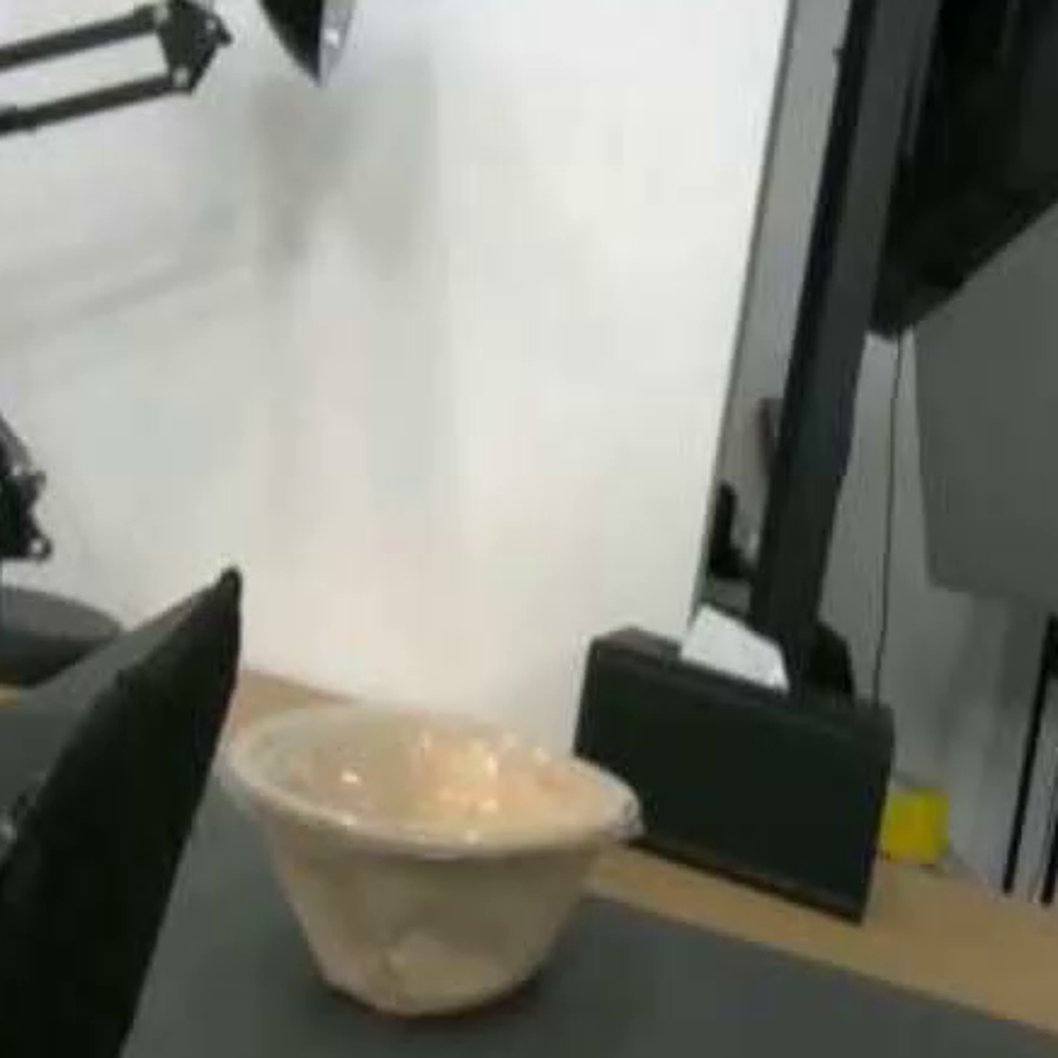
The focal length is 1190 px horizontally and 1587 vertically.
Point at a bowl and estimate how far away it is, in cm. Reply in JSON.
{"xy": [425, 848], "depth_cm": 42.6}
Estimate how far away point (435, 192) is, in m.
0.94
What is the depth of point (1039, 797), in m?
2.89
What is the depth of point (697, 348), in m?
0.92
